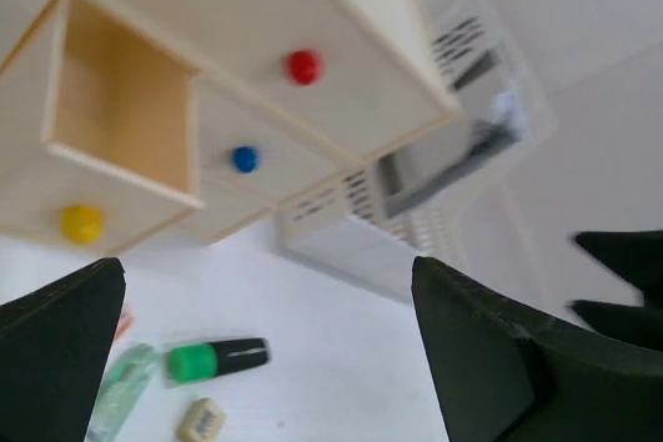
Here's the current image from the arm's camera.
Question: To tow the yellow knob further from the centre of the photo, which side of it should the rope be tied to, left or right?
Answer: left

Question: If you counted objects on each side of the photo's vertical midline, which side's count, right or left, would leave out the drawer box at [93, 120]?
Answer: right

